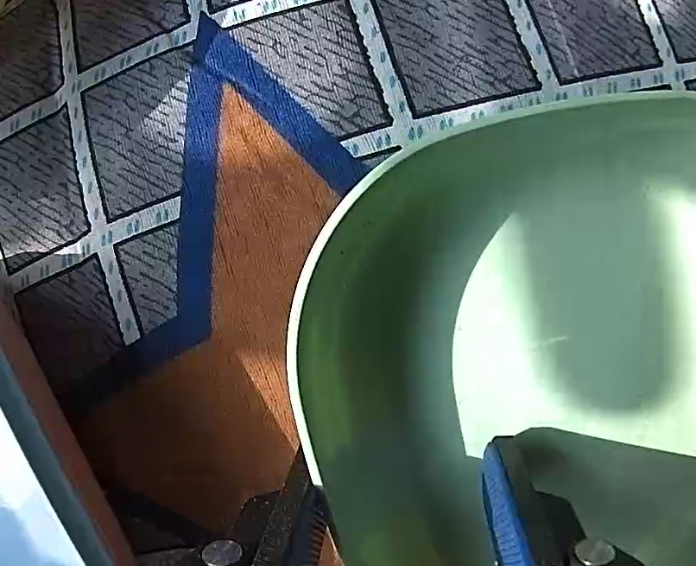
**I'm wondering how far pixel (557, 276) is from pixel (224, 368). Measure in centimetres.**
About 9.0cm.

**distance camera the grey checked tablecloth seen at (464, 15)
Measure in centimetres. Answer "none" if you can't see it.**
About 13.0cm.

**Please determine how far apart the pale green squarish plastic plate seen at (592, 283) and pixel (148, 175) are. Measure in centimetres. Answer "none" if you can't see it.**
About 12.2cm.

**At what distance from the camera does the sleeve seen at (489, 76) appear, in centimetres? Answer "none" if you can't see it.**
none

